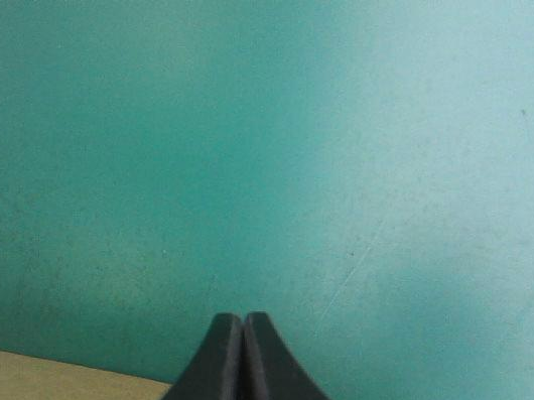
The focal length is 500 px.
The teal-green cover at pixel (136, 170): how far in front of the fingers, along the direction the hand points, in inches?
9.2in.

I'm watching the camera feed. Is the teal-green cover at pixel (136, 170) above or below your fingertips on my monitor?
Above.

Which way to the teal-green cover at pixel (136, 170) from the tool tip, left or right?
Left.

